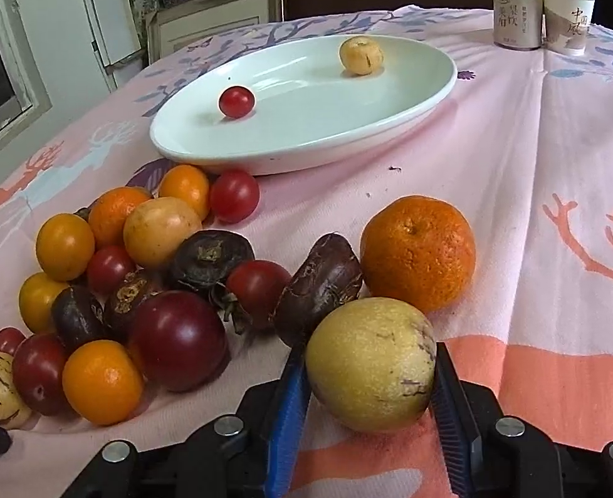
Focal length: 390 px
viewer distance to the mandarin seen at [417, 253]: 133 mm
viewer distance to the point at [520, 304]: 140 mm
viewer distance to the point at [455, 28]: 466 mm
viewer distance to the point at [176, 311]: 143 mm
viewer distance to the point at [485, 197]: 192 mm
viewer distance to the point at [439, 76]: 273 mm
